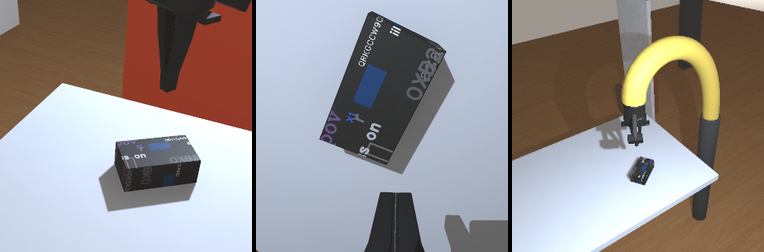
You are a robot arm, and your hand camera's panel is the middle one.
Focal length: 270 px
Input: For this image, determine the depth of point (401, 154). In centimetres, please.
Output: approx. 25.1 centimetres
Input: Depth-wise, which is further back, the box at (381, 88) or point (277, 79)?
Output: point (277, 79)
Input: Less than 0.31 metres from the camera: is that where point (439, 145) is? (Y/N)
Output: Y
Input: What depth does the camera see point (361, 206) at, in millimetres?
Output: approx. 279 millimetres
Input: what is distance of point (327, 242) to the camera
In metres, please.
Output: approx. 0.303 metres
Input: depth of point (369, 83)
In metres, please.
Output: approx. 0.184 metres
